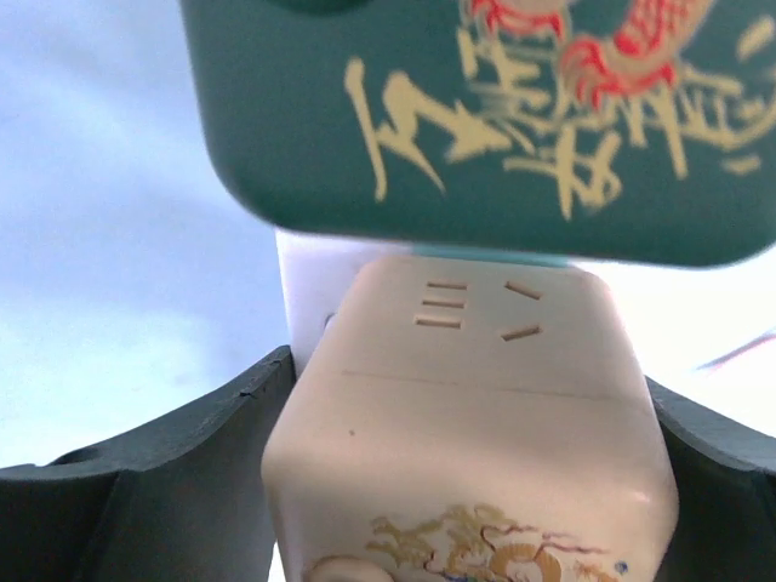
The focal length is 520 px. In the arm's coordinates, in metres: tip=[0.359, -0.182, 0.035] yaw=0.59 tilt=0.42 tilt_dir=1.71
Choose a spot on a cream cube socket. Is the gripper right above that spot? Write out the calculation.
Cream cube socket: pixel (468, 461)
Spot straight below the gripper: (432, 313)
Gap right in the picture ~ -0.010 m (as if seen from straight overhead; perspective puts the point's pixel right of the landing spot)
Gap up in the picture ~ 0.035 m (as if seen from straight overhead; perspective puts the point's pixel below the landing spot)
Picture right, in the arm's axes = (cos(yaw), sin(yaw)) = (cos(0.59), sin(0.59)) = (0.831, 0.556)
Picture up, in the arm's axes = (-sin(yaw), cos(yaw)) = (-0.556, 0.831)
Move = gap right * picture right + gap up * picture up = -0.010 * (0.831, 0.556) + 0.035 * (-0.556, 0.831) = (-0.028, 0.024) m
Goal = tip + move = (0.359, -0.182) + (-0.028, 0.024) = (0.331, -0.158) m
Distance to move = sqrt((-0.028)**2 + 0.024**2) = 0.037 m
Lined up (within 0.02 m)? 0.037 >= 0.02, so no
